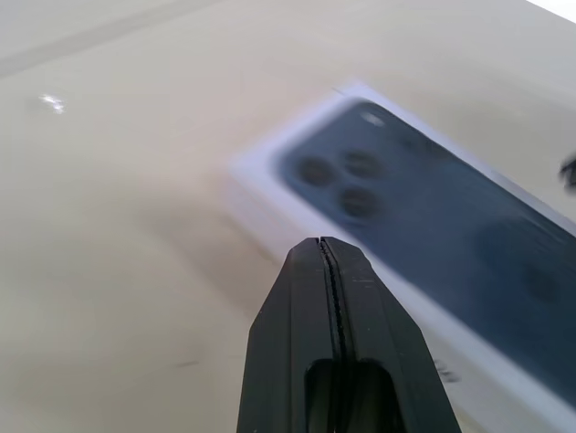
Input: Tell me if the point at <476, 326> is farther away than the point at <314, 151>. True or false?
Output: False
Input: Say the depth of the point at <302, 140>. Use centimeters. Reply in plain English.
Output: I'd estimate 13.4 cm.
Input: i need the depth for the point at <335, 338>
Use centimeters. Reply in plain English.
Output: The point at <335, 338> sits about 6.2 cm away.
Input: How far is the point at <325, 313> from me, looking through this camera? Use centimeters. Reply in plain English.
Output: It's 6.6 cm away.
